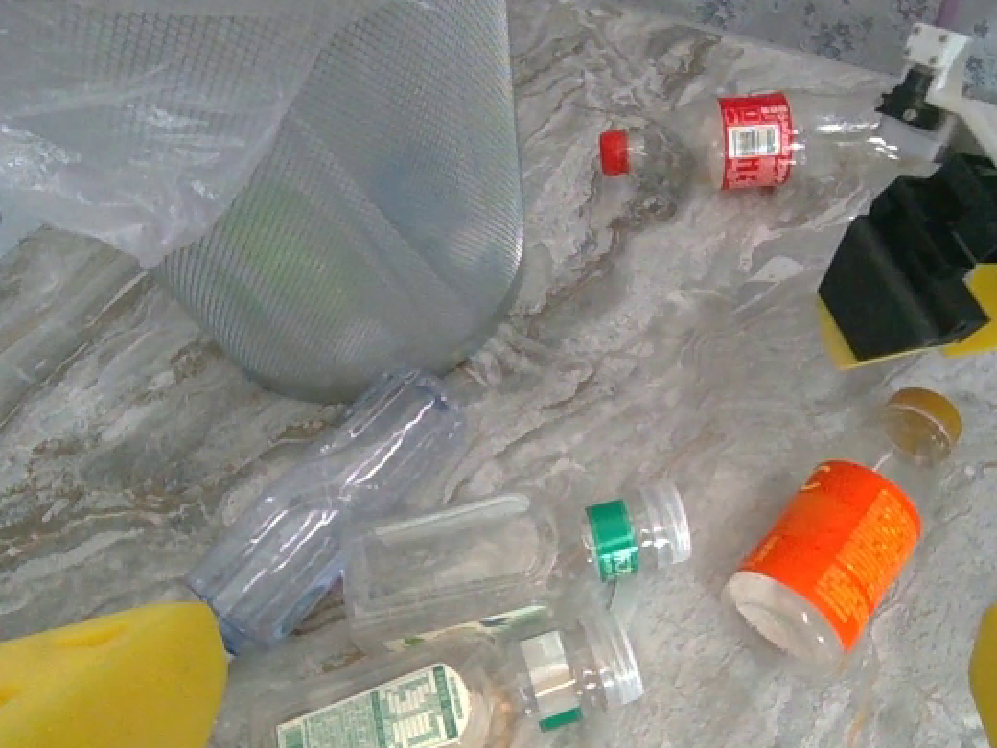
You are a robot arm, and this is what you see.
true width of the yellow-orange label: 0.05 m.
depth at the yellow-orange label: 0.33 m.
